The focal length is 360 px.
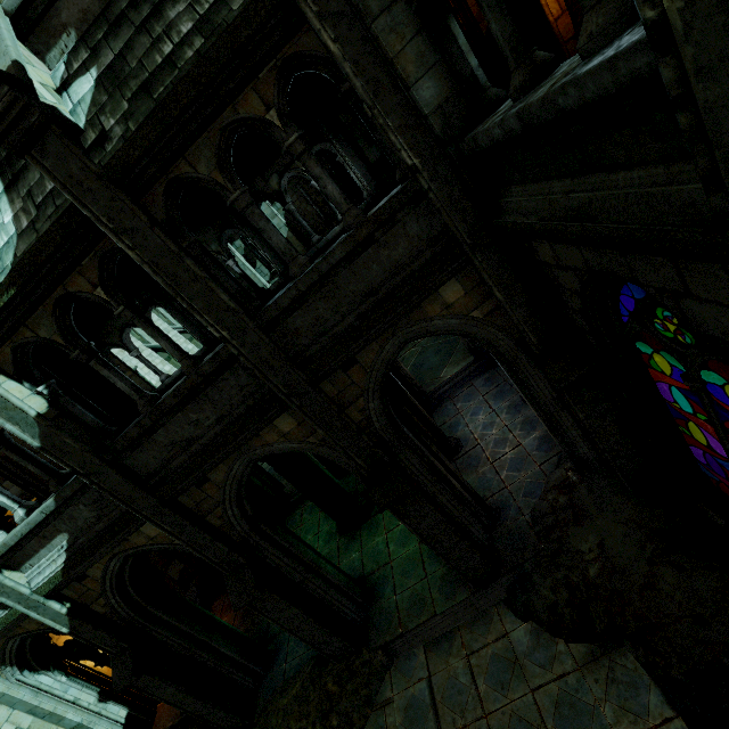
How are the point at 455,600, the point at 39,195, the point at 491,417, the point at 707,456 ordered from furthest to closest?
1. the point at 491,417
2. the point at 455,600
3. the point at 707,456
4. the point at 39,195

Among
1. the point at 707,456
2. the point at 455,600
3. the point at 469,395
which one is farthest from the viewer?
the point at 469,395

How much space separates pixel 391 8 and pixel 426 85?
736 mm

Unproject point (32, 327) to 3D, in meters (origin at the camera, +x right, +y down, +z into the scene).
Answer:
(-4.55, -0.51, 4.99)

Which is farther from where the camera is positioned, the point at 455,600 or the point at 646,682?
the point at 455,600

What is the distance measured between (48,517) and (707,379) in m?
9.20

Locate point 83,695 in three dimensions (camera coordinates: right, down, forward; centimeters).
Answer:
(-636, 750, 826)

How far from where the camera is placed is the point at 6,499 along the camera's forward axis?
6.11 meters

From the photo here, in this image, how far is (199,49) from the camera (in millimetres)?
3775

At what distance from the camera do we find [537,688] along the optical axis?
17.6 feet

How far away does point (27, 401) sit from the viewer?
517cm

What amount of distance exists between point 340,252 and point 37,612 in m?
8.32

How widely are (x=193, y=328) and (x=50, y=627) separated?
23.4ft

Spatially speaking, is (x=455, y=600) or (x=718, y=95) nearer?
(x=718, y=95)

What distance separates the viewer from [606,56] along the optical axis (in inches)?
75.2

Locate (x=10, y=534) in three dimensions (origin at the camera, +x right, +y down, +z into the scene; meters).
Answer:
(-5.81, 2.80, 5.99)

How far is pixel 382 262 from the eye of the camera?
4.89 metres

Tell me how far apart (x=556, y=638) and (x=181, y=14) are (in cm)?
957

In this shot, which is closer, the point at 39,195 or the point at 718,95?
the point at 718,95

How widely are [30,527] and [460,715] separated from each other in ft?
24.6

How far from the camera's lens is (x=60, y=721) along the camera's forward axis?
8016 mm

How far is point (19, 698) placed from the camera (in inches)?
300

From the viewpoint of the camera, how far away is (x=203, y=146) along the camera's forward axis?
4340 mm
